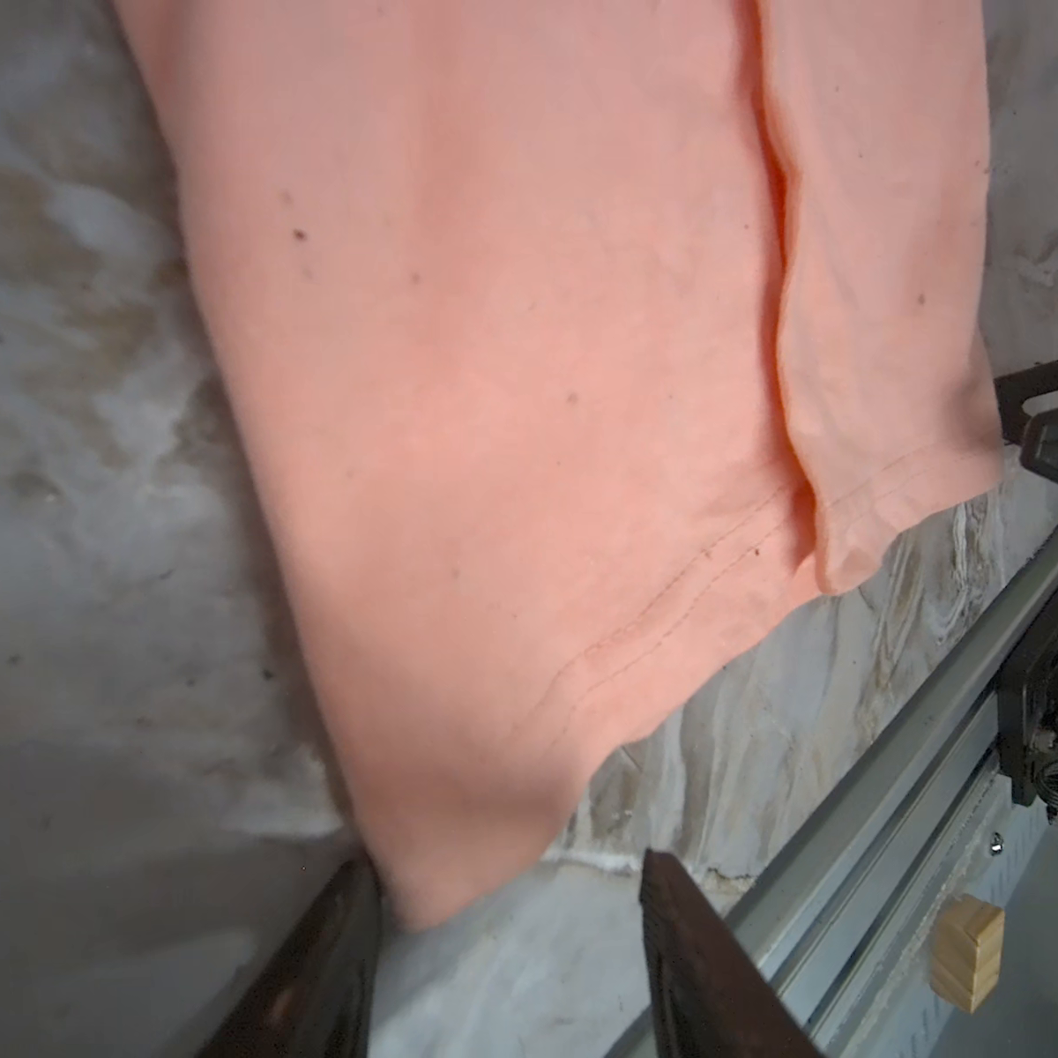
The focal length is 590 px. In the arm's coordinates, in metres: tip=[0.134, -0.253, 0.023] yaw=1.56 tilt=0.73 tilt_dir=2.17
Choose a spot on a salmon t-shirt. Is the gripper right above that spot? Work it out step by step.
Salmon t-shirt: pixel (496, 413)
Spot straight below the gripper: (475, 876)
Offset right in the image ≈ 0.004 m
Offset up in the image ≈ 0.072 m
Image right, in the arm's axes = (cos(yaw), sin(yaw)) = (cos(1.56), sin(1.56)) = (0.011, 1.000)
Image up, in the arm's axes = (-sin(yaw), cos(yaw)) = (-1.000, 0.011)
Move = offset right · image right + offset up · image up = 0.004 · (0.011, 1.000) + 0.072 · (-1.000, 0.011) = (-0.072, 0.005) m
New position = tip + move = (0.134, -0.253) + (-0.072, 0.005) = (0.062, -0.248) m
Length of the move = √((-0.072)² + 0.005²) = 0.072 m
Lined up (within 0.02 m)? 0.072 ≥ 0.02, so no
